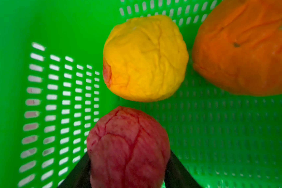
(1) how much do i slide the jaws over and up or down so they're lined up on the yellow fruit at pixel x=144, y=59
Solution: 10 millimetres to the right; 71 millimetres up
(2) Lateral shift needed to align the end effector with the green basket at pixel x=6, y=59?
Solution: 70 millimetres to the left
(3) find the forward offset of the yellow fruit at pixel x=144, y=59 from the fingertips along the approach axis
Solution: Roughly 7 millimetres
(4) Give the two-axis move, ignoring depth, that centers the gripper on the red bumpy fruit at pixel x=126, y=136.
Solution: 1 millimetre to the left; 29 millimetres up
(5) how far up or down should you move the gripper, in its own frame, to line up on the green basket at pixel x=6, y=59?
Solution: 73 millimetres up
